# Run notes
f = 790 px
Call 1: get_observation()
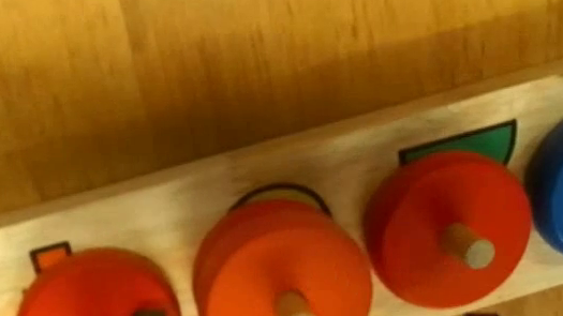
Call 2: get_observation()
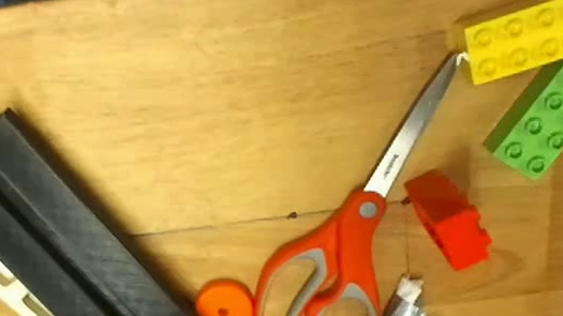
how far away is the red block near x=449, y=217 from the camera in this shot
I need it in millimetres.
426
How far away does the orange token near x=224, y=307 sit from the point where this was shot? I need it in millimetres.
484
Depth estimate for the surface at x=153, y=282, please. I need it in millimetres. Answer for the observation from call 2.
455
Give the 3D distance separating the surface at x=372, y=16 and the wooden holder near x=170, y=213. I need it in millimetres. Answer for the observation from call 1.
63
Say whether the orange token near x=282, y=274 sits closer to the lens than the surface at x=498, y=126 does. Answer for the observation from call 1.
yes
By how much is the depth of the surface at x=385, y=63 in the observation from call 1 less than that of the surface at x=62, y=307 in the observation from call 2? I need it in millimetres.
269
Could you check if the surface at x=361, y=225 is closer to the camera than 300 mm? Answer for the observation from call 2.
no
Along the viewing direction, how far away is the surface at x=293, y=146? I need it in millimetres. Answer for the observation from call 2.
466
